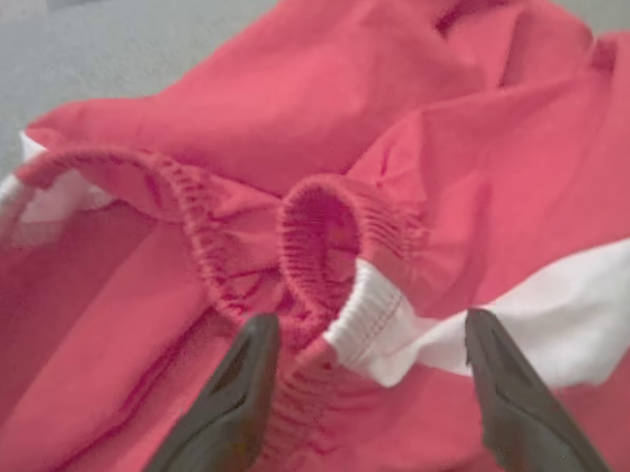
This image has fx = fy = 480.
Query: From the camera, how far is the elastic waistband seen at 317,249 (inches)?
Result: 4.9
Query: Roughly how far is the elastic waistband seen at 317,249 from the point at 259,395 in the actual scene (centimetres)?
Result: 5.0
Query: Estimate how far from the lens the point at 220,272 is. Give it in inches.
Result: 5.4
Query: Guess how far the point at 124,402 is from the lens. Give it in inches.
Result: 5.1
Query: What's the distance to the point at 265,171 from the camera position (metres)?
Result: 0.149
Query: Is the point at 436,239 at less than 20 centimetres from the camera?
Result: Yes.
